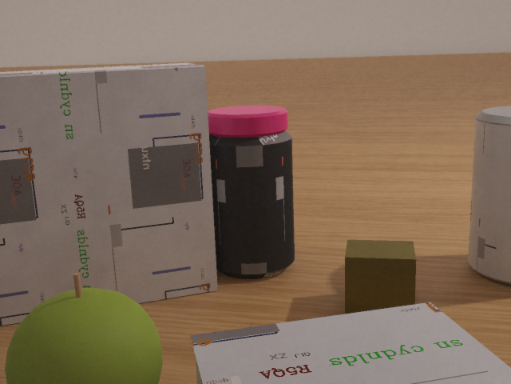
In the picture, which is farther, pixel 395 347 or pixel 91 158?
pixel 91 158

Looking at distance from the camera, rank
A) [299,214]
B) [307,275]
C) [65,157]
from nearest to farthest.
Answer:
1. [65,157]
2. [307,275]
3. [299,214]

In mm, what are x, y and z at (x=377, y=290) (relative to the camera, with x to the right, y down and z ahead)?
(72, 58, 357)

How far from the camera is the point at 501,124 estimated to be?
1.229 feet

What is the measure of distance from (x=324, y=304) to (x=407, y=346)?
0.122 metres

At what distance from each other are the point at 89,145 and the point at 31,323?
139mm

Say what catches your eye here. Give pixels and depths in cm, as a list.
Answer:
- jar (251, 190): 40.2 cm

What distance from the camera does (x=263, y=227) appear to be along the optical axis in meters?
0.410

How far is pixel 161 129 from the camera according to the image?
1.213ft

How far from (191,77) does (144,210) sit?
8.7 centimetres

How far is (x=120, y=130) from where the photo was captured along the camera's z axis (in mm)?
362

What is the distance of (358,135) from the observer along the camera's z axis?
100.8 cm

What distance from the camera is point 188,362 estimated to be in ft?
1.041

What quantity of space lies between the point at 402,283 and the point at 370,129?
0.745 meters

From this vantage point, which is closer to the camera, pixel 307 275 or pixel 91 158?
pixel 91 158

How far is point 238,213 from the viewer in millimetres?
407

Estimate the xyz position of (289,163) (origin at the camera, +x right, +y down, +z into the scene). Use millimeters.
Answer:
(23, -19, 416)

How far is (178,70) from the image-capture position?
365mm
